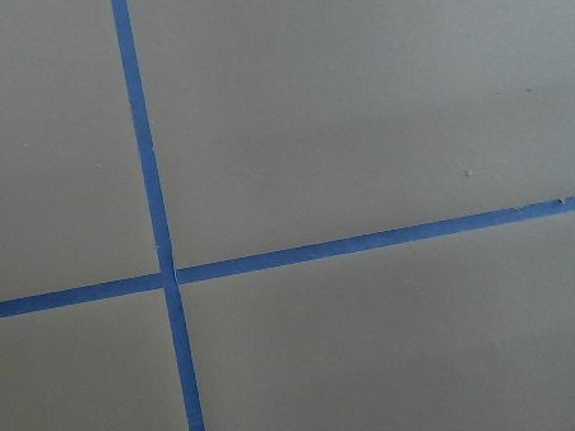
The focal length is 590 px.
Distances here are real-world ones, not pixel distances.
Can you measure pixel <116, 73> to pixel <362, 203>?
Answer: about 0.179 m
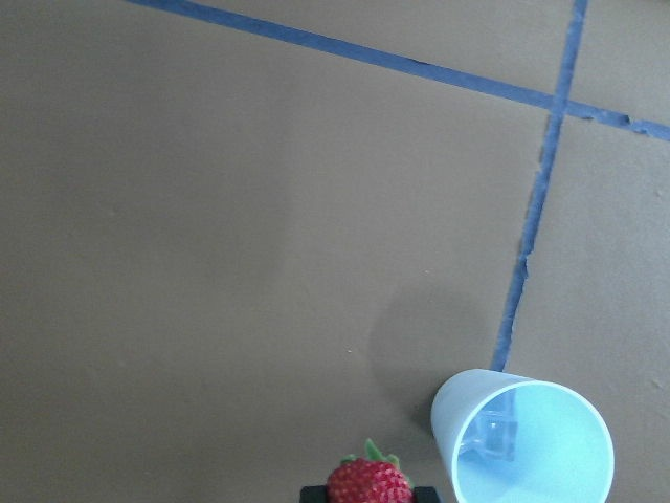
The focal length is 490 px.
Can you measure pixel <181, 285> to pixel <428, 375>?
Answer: about 0.164 m
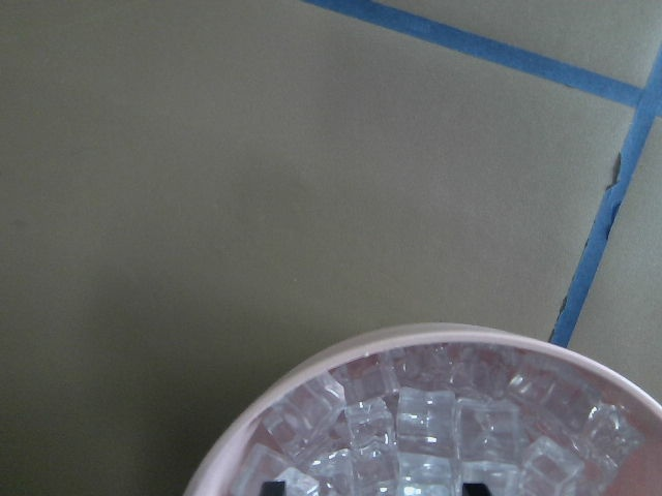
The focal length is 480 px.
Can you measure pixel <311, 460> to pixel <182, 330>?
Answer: about 0.099 m
